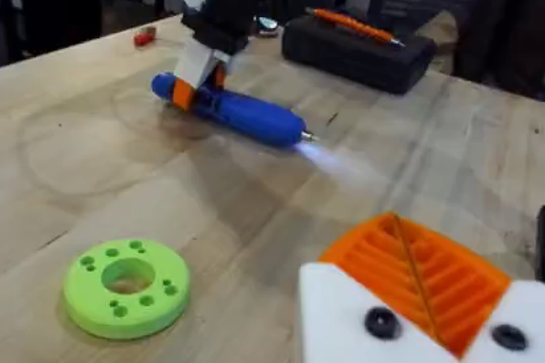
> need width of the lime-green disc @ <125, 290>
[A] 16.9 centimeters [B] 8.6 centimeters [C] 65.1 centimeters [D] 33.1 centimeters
[B] 8.6 centimeters
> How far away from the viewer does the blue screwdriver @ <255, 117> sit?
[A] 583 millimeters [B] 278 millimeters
[A] 583 millimeters
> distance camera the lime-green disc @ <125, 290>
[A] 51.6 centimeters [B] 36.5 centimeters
[B] 36.5 centimeters
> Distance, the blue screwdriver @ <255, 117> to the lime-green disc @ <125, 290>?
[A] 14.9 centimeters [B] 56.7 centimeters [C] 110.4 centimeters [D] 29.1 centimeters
[D] 29.1 centimeters
